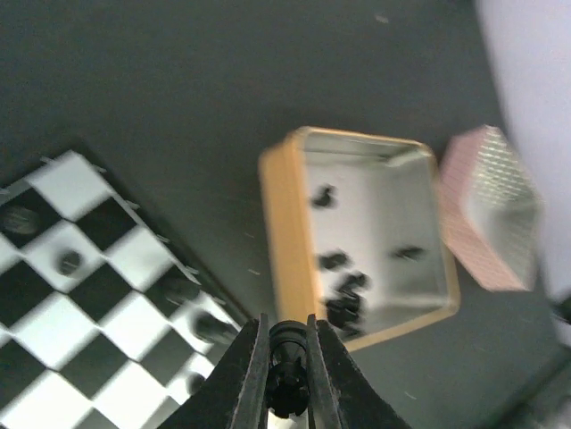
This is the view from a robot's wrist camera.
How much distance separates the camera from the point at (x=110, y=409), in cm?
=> Around 21.4 cm.
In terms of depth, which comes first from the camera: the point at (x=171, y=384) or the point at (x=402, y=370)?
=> That's the point at (x=171, y=384).
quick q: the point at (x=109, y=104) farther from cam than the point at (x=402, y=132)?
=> Nope.
